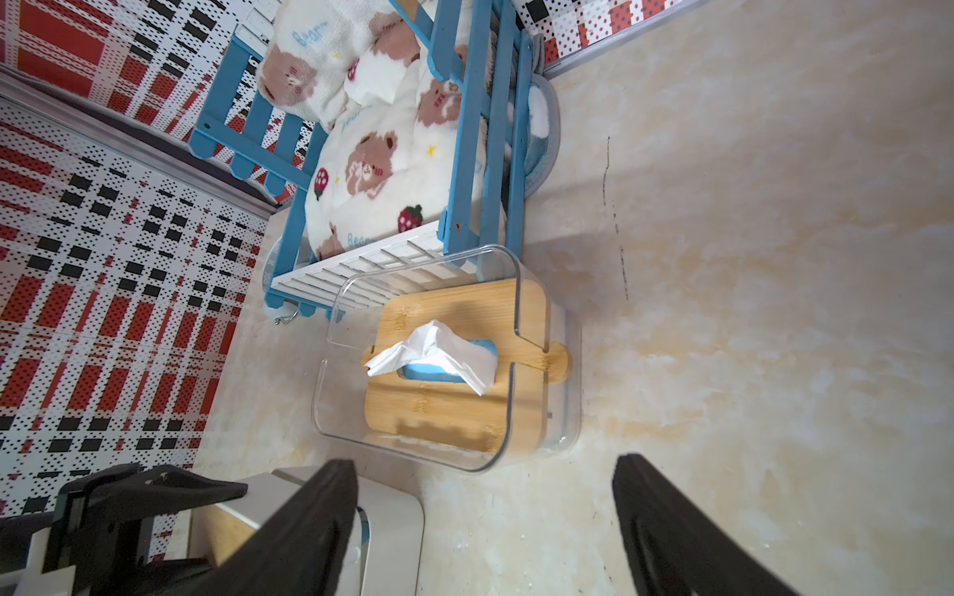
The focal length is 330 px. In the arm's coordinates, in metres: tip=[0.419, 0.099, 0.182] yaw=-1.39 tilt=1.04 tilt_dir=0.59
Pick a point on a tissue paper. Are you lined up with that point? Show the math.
Tissue paper: at (432, 346)
Where the gripper would land if lowered vertically: (626, 474)
Error right in the picture ≈ -0.087 m
Error up in the picture ≈ 0.071 m
Picture right, in the arm's axes = (cos(yaw), sin(yaw)) = (cos(-1.39), sin(-1.39)) = (0.180, -0.984)
Picture up, in the arm's axes = (-sin(yaw), cos(yaw)) = (0.984, 0.180)
Move = error right × picture right + error up × picture up = -0.087 × (0.180, -0.984) + 0.071 × (0.984, 0.180) = (0.054, 0.098) m
Goal = tip + move = (0.419, 0.099) + (0.054, 0.098) = (0.473, 0.197) m
Distance to move = √(0.054² + 0.098²) = 0.112 m
Lined up (within 0.02 m)? 0.112 ≥ 0.02, so no
